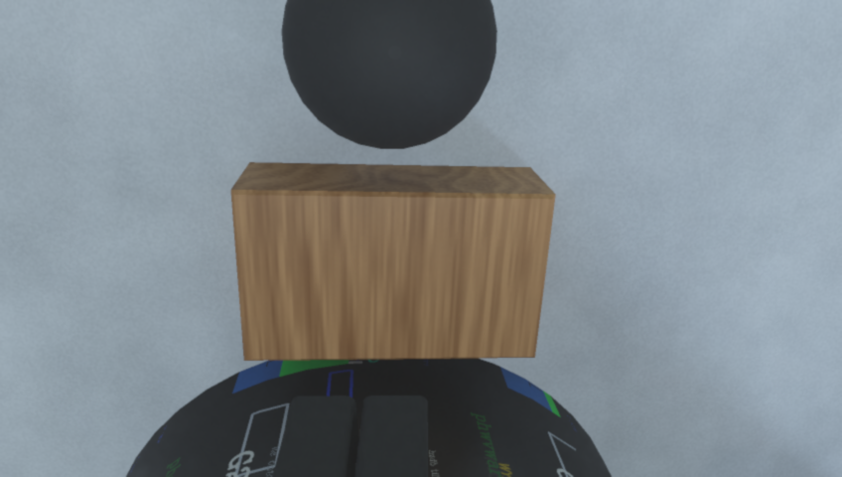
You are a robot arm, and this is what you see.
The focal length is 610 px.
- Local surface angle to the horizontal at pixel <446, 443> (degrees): 90 degrees
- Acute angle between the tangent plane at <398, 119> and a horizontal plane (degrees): 37 degrees
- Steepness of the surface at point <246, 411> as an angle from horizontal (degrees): 90 degrees
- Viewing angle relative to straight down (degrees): 22 degrees
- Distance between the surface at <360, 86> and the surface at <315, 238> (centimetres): 3.8 cm
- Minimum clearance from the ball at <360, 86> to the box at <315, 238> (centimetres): 0.9 cm
